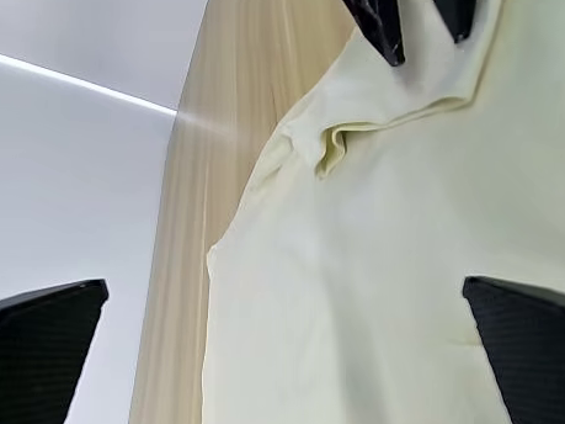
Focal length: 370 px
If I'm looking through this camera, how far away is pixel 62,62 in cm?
88.4
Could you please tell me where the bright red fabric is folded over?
The fabric is actually pale cream rather than bright red, and it is folded over near the top of the photo.
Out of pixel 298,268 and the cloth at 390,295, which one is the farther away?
pixel 298,268
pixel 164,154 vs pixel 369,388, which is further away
pixel 164,154
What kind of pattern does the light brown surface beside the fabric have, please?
A streaky wood grain
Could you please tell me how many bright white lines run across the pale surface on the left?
There is one bright white line.
